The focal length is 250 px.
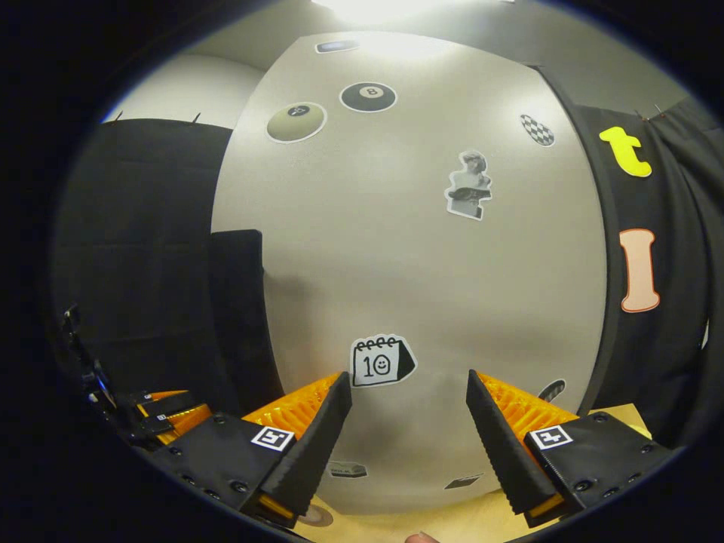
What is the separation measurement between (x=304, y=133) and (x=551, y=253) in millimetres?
222

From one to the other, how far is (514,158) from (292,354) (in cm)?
24.1

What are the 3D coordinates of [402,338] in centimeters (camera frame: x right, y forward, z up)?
(2.5, 14.5, -4.8)

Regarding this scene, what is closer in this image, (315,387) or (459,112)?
(315,387)

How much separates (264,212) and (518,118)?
252 mm

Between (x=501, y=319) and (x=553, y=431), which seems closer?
(x=553, y=431)

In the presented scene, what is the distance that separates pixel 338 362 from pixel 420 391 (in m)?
0.062

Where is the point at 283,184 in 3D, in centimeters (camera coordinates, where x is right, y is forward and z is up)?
(-5.4, 14.3, 6.4)

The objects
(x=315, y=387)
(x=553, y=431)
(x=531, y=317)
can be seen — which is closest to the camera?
(x=553, y=431)

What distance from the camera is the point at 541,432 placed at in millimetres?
49

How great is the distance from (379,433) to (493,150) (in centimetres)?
27.0

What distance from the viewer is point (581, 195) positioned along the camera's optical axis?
0.157 m

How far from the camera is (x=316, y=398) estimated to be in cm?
10.9

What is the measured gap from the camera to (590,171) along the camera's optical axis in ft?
0.528

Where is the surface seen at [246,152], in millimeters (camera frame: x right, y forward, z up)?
(-90, 143, 97)

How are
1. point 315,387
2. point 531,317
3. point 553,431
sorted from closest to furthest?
point 553,431
point 315,387
point 531,317

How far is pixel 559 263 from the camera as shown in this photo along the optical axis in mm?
153

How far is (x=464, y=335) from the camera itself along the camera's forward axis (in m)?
0.147

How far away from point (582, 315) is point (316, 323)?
0.239 m

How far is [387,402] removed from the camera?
5.62 inches

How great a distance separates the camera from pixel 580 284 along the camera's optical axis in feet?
0.507

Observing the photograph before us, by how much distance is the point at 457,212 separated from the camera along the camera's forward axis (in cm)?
14.8
